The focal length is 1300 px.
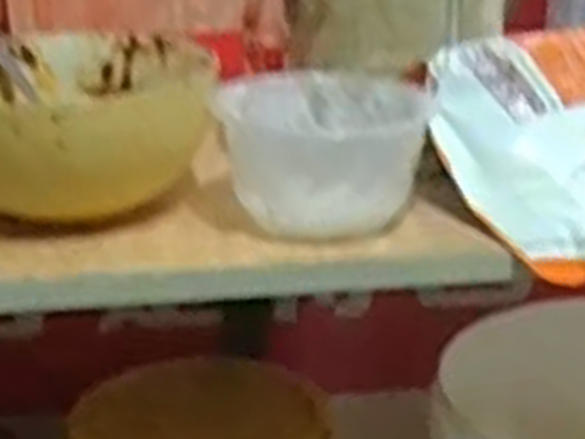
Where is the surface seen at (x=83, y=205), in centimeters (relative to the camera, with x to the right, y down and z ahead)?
(-10.6, -0.6, 67.0)

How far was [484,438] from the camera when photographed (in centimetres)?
84.0

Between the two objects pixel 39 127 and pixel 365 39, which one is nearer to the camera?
pixel 39 127

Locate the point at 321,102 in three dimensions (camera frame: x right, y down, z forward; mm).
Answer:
(16, -65, 736)

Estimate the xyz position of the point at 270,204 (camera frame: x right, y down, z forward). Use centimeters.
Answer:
(-1.1, -0.7, 63.9)

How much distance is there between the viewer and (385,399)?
1.063 metres

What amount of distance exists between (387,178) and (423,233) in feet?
0.160

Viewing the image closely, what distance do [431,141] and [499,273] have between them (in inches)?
3.23

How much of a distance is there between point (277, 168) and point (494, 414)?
0.294 meters

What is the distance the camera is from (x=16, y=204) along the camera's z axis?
0.638 m

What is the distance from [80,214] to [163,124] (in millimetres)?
63

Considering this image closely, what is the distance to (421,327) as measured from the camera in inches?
41.53

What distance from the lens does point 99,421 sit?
94.3 cm

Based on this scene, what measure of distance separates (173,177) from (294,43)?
4.19 inches

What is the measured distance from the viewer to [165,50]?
766 mm

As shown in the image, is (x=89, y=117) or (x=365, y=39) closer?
(x=89, y=117)

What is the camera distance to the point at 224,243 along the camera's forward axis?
66.3 cm

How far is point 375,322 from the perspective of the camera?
1.050 m

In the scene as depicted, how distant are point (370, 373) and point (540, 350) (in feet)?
0.810

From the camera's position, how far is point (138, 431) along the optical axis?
37.39 inches
